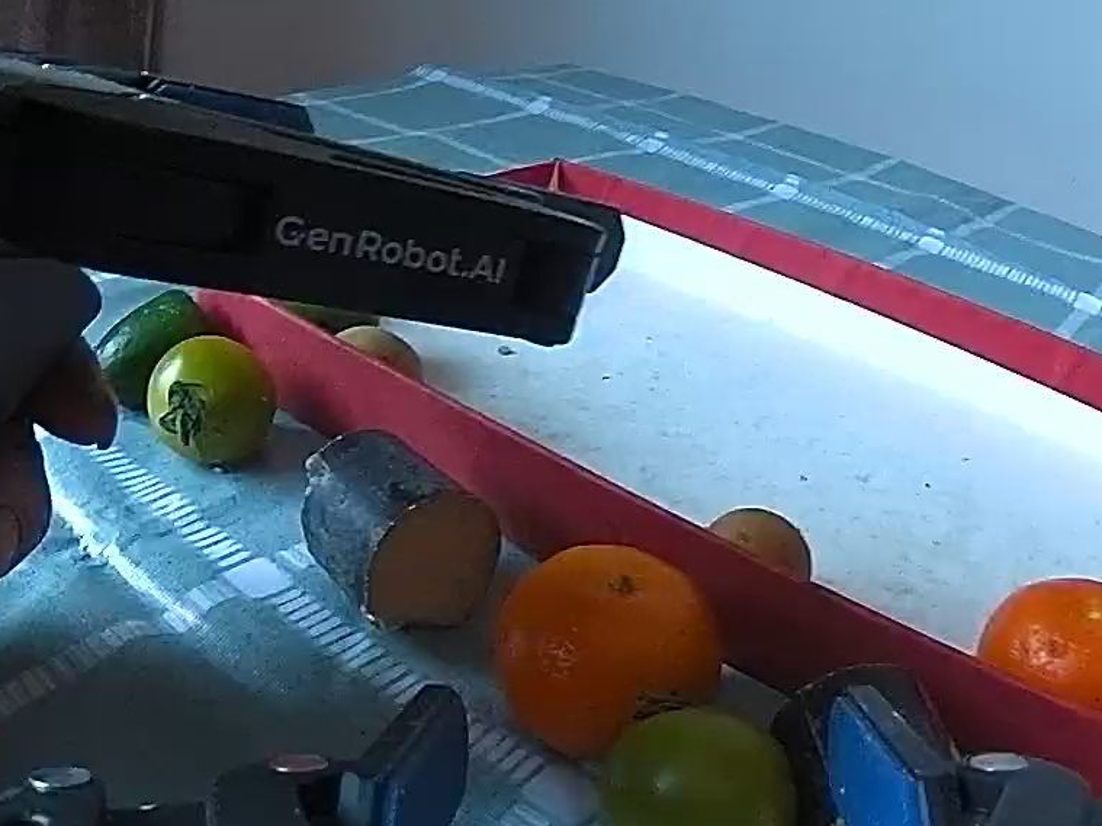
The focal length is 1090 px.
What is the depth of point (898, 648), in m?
0.205
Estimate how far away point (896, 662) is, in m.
0.204
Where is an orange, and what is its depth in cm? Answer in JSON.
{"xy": [606, 633], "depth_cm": 19.7}
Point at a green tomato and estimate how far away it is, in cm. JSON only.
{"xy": [696, 784], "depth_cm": 17.1}
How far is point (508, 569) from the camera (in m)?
0.253
